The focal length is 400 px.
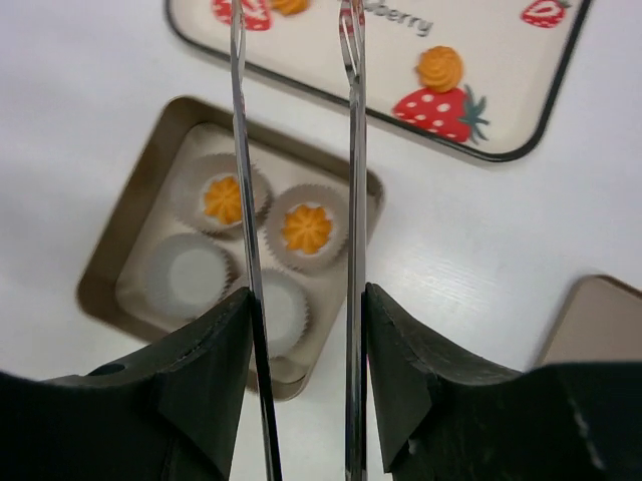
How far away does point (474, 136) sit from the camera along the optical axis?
34.8cm

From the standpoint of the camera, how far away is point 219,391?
0.098m

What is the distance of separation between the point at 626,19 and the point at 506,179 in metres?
0.190

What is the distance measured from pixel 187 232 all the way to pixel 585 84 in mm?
376

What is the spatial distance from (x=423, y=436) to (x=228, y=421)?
6.2 cm

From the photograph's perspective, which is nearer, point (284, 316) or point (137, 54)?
point (284, 316)

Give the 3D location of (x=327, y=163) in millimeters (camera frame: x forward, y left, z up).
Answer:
(325, -4, 65)

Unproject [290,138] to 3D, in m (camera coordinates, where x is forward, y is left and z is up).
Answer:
(0.302, 0.025, 0.080)

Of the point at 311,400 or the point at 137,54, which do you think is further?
the point at 137,54

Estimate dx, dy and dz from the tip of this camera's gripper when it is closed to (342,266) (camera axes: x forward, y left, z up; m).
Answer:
(0.191, -0.022, 0.000)

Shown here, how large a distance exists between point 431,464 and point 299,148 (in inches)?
10.91

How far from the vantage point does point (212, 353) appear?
9.2 cm

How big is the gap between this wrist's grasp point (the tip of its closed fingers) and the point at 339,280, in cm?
19.2

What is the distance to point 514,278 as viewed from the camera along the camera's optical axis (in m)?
0.340

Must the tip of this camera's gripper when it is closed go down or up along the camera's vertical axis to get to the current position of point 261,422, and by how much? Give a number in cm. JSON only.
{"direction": "down", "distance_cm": 13.1}

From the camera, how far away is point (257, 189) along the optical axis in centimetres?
34.2

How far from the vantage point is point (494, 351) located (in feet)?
1.096

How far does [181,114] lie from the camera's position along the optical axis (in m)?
0.318

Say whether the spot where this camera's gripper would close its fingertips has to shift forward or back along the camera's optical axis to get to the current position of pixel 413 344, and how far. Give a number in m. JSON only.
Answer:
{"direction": "back", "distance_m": 0.061}

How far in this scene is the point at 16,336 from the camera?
1.111 ft

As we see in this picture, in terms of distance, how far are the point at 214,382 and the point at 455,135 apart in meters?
0.317

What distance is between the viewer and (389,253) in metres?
0.343

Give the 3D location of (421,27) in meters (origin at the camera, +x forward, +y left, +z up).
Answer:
(0.359, -0.090, 0.197)

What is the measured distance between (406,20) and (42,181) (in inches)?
14.16
